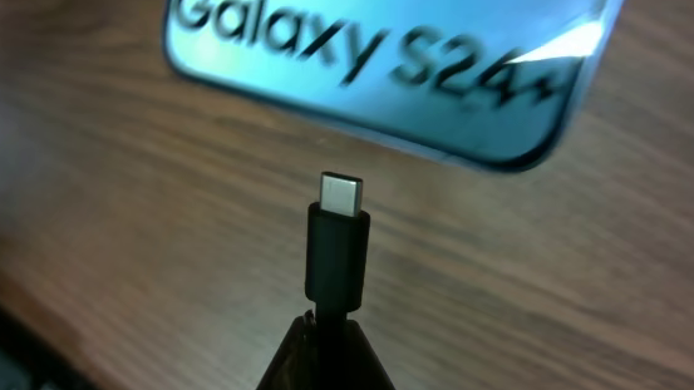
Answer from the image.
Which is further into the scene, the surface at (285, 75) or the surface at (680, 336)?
surface at (680, 336)
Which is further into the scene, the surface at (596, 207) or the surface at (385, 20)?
surface at (596, 207)
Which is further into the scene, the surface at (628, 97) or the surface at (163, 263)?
surface at (163, 263)
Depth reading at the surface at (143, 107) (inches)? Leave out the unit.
9.8
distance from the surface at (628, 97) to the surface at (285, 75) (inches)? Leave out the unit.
7.7
